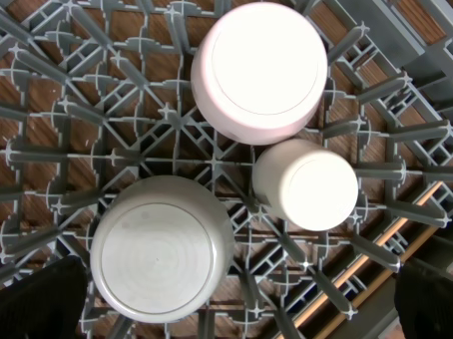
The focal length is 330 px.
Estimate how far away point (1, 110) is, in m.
0.270
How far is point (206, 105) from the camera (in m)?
0.263
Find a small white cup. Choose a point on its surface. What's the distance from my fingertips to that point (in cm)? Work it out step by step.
Where the fingertips would meet: pixel (239, 274), depth ~ 9.5 cm
Small white cup: pixel (304, 178), depth ~ 22.3 cm
Forward = object depth - fingertip depth = 22.3 - 9.5 = 12.8 cm
Right of the fingertips ~ 4.4 cm
Down from the fingertips ~ -2.1 cm
Distance = sqrt(forward**2 + right**2 + down**2) = sqrt(12.8**2 + 4.4**2 + (-2.1)**2) = 13.7 cm
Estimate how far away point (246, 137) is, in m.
0.271
